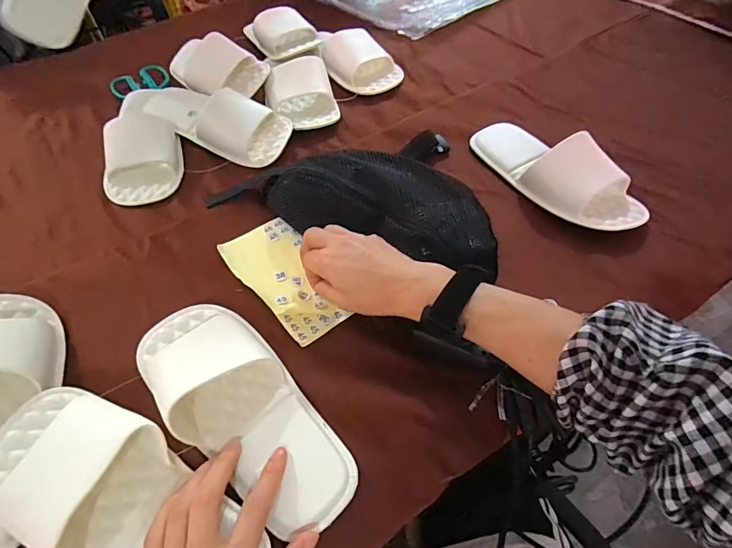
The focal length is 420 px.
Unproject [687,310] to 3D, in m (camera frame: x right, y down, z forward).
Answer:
(0.337, 0.038, 0.439)

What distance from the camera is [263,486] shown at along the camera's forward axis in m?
0.302

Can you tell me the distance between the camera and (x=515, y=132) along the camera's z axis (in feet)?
1.846

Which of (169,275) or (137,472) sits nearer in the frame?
(137,472)

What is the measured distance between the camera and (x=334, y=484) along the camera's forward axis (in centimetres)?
31.8

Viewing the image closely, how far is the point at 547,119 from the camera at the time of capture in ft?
1.964

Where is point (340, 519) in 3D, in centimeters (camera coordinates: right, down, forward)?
(-1.9, 18.5, 31.5)

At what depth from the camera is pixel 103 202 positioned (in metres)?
0.543

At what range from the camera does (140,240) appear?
496 millimetres

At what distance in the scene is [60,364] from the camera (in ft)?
1.300

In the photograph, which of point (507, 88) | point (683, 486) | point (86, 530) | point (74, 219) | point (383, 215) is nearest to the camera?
point (683, 486)

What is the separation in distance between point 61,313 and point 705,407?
1.768ft

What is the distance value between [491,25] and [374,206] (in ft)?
2.047

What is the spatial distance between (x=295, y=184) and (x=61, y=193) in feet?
1.112

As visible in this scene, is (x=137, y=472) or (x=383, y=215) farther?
(x=383, y=215)

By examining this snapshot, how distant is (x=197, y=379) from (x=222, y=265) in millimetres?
149

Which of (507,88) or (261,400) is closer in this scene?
(261,400)

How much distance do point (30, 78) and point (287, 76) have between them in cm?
47.5

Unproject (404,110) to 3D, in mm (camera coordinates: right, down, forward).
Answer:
(59, -252, 643)

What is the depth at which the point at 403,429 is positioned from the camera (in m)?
0.350

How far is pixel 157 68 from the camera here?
0.717 m

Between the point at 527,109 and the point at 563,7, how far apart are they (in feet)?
1.259

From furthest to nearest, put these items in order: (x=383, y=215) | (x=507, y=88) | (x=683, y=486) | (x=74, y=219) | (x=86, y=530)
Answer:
(x=507, y=88) → (x=74, y=219) → (x=383, y=215) → (x=86, y=530) → (x=683, y=486)
